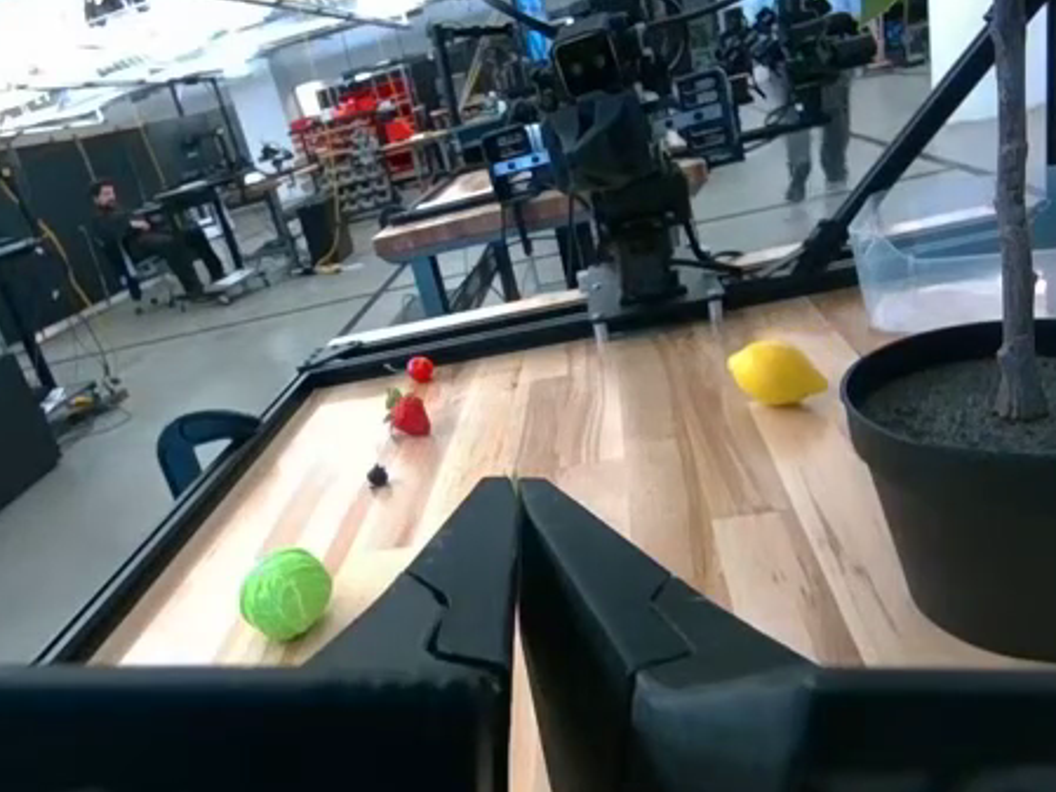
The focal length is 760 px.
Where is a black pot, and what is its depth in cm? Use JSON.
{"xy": [1040, 539], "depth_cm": 24.8}
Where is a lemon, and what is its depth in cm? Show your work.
Location: (777, 377)
Endpoints: (755, 342), (795, 403)
Span in the image = √((795 − 755)² + (403 − 342)²) = 73 px
Real span ≈ 4.9 cm
Distance = focal length × real span / span in the image = 760 × 4.9 / 73 = 51.0 cm
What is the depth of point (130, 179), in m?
4.71
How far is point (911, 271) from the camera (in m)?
0.55
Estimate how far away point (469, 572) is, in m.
0.07
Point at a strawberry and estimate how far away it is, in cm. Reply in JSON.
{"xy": [408, 417], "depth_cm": 61.6}
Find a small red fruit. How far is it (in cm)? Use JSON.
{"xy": [417, 367], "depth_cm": 72.6}
